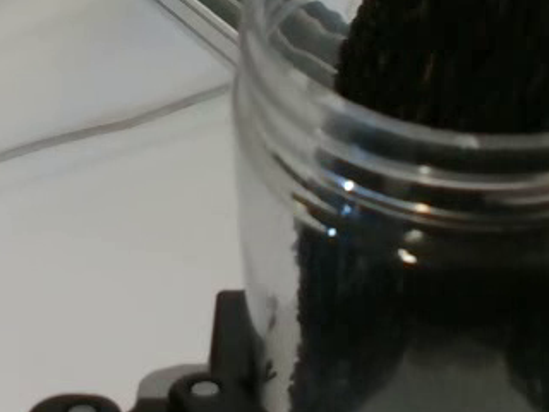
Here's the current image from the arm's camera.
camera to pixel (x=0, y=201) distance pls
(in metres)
0.797

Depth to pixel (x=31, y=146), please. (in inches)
32.3

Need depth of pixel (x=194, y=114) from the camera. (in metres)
0.808

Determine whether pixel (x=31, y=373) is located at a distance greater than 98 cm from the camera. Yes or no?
No

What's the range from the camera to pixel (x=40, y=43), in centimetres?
88.8

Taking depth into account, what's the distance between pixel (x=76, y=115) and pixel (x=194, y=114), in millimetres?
101

